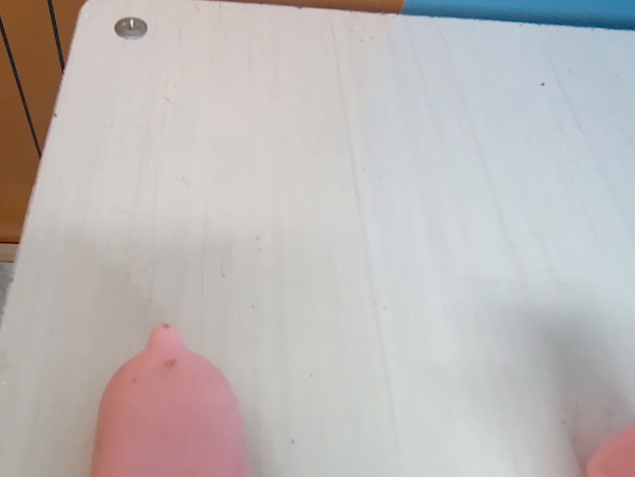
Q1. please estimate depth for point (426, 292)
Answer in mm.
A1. 143

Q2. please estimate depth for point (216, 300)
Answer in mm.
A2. 125

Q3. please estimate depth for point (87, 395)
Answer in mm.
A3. 103

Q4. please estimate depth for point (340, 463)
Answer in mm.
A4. 112

